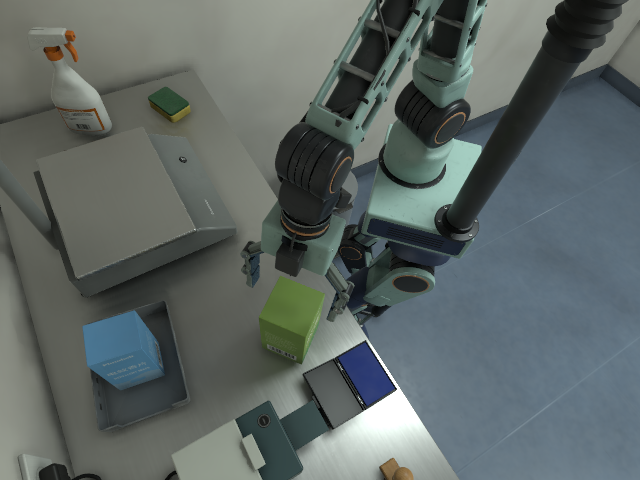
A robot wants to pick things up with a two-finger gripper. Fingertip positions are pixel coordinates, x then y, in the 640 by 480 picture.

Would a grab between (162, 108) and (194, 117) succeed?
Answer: No

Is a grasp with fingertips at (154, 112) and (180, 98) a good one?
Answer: Yes

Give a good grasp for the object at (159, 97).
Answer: [[164, 121], [191, 104]]

